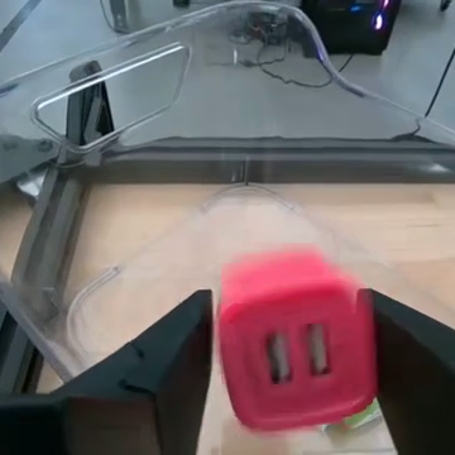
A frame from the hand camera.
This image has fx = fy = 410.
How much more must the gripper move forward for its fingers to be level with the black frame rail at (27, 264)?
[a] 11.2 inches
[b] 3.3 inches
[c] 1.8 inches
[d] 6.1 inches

[b]

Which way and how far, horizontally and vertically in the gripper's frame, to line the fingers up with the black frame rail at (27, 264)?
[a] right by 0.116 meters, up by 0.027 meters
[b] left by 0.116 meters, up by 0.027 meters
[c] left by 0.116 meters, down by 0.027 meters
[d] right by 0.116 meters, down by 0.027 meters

[c]

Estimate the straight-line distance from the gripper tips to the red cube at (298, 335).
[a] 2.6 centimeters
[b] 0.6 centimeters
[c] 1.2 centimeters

[a]

